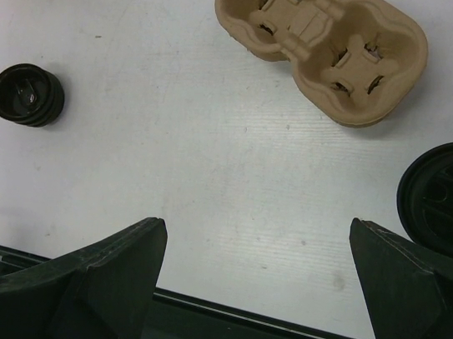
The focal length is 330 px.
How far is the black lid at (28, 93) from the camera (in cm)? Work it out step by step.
Actual size ≈ 9.0 cm
Edges: (28, 64), (28, 125)
Size in the image = 125 − 64 = 61 px
Distance = focal length × actual size ÷ size in the image = 330 × 9.0 ÷ 61 = 48.7 cm
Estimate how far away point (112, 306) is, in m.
0.093
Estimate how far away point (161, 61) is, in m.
0.440
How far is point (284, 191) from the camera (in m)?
0.378
